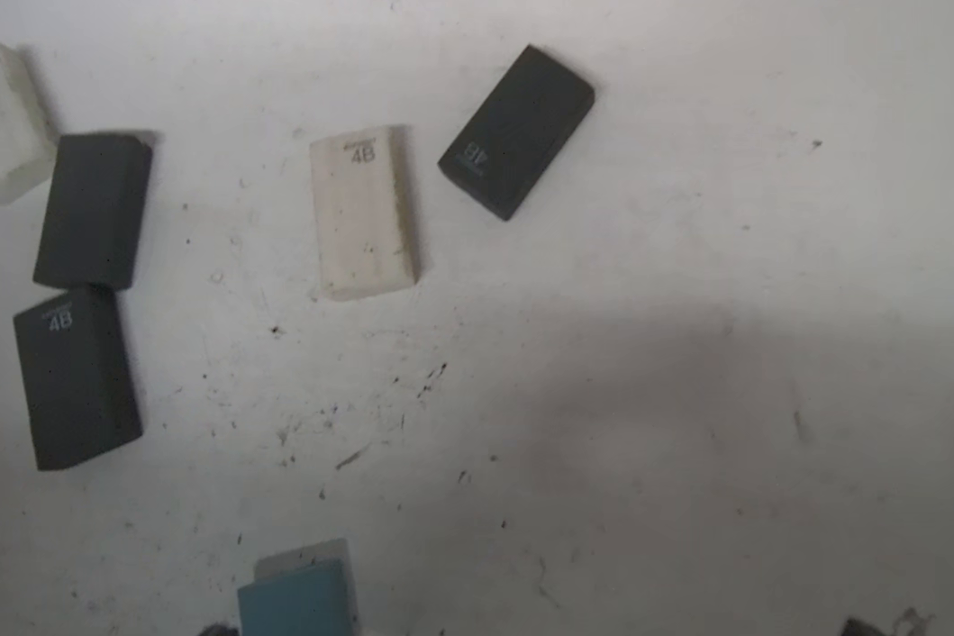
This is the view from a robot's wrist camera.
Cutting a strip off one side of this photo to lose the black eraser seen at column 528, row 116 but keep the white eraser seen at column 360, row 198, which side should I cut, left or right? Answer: right
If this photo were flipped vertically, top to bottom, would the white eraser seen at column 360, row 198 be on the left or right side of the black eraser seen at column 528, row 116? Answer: left
